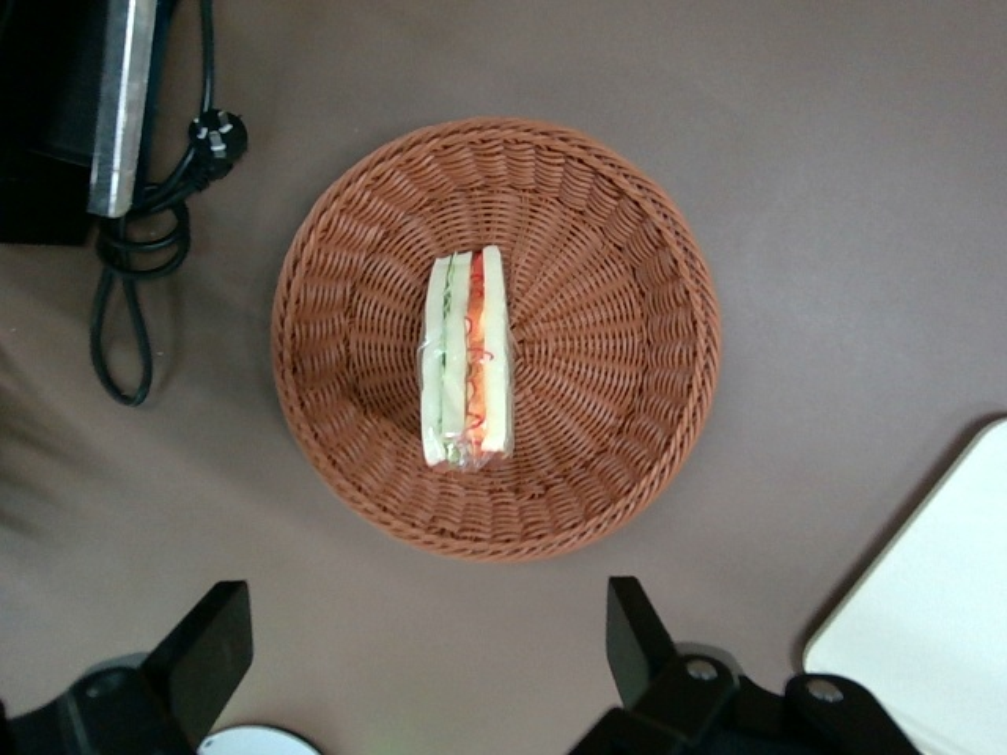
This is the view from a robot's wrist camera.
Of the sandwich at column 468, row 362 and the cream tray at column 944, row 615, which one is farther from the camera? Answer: cream tray
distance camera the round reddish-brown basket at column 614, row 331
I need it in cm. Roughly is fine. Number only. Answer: 43
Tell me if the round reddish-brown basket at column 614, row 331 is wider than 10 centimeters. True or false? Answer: true
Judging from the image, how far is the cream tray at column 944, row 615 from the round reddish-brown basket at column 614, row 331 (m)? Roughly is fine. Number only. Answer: 0.35
